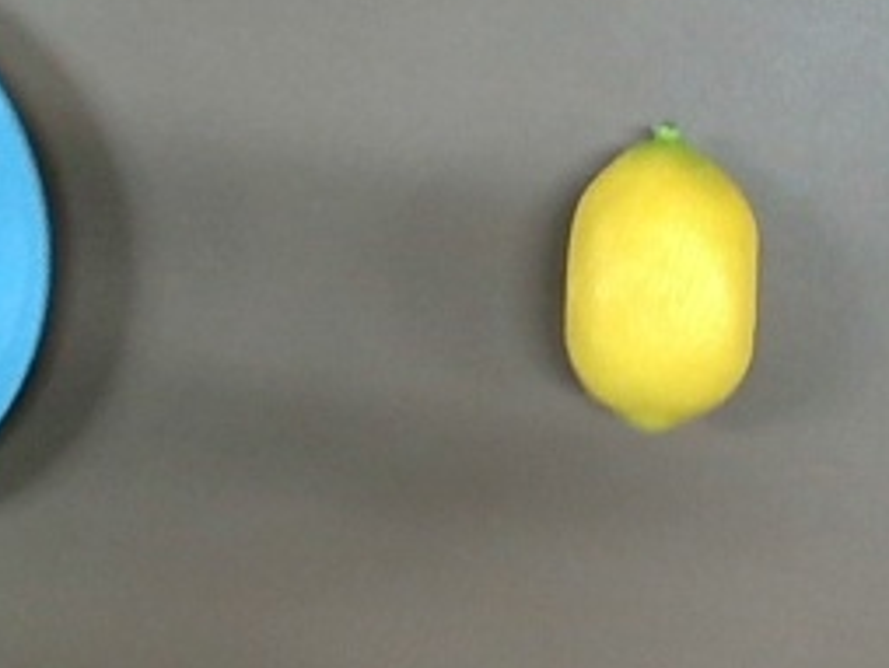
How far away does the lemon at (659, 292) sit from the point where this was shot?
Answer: Around 38.7 centimetres
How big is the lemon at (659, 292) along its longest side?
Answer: Around 9.2 centimetres
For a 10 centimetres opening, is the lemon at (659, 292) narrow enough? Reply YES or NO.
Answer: YES
